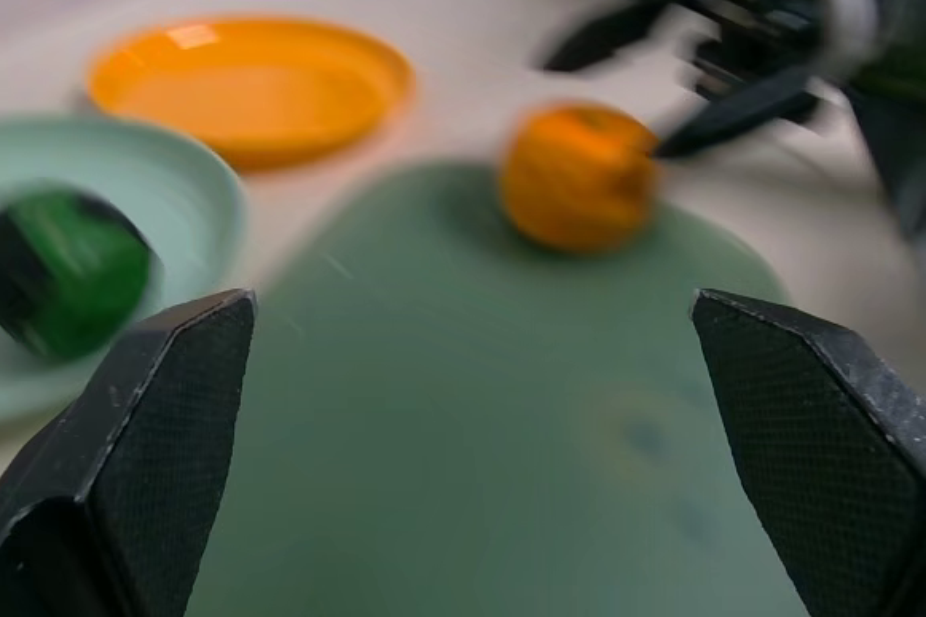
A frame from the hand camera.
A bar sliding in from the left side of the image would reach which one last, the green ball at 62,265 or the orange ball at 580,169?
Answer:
The orange ball
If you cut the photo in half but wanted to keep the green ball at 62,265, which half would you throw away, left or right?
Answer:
Right
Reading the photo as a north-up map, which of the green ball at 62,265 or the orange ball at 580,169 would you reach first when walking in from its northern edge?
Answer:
The orange ball
